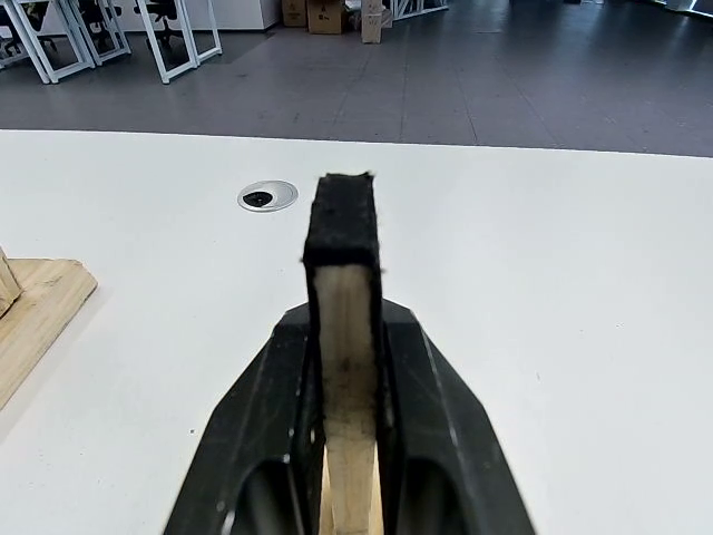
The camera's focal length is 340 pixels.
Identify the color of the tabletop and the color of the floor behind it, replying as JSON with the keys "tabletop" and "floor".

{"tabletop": "white", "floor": "gray"}

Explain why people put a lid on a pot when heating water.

A lid traps heat and steam, so the water boils faster.

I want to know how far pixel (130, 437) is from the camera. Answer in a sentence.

Measured from the camera, pixel (130, 437) is 6.3 inches away.

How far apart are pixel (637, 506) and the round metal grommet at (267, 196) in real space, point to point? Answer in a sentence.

Measured in 3D, the distance from pixel (637, 506) to the round metal grommet at (267, 196) is 11.7 inches.

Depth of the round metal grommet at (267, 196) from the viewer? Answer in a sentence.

The round metal grommet at (267, 196) is at a depth of 11.4 inches.

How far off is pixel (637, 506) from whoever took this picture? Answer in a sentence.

As far as I can tell, pixel (637, 506) is 5.5 inches from the camera.

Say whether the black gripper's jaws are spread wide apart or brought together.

Brought together

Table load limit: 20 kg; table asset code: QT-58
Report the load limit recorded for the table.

20 kg

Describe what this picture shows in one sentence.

A black gripper with a strip of light wood at its center reaches over a white tabletop, with a pale wooden piece at the left and a gray floor beyond.

